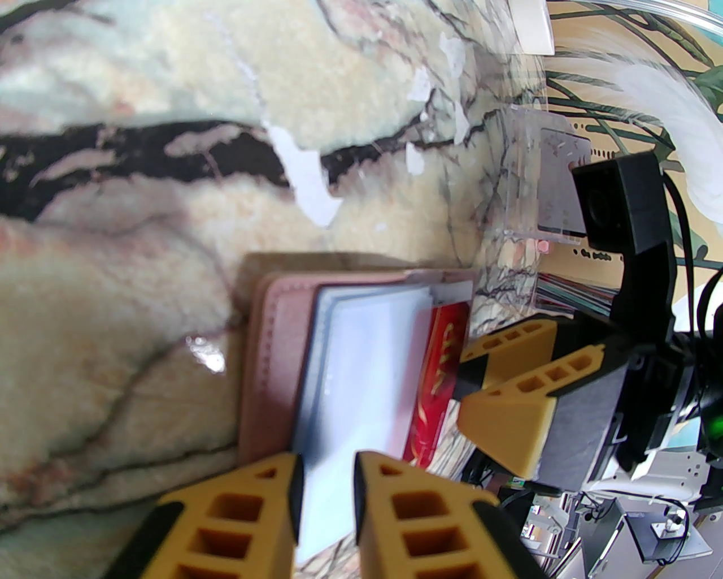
estimated depth of the red card @ 440,367 (centimetres) = 14.0
distance from camera to the striped pack @ 570,289 (centimetres) = 50.2
the point at 198,29 distance to camera (centimetres) = 5.5
viewer distance to the point at 182,568 (centimetres) = 4.4
how much farther the point at 375,332 is than the point at 82,190 (centimetres) = 5.7
farther target (the point at 589,437, the point at 310,89) = point at 589,437
the red card @ 440,367–the striped pack @ 570,289 distance (centimetres) = 49.7
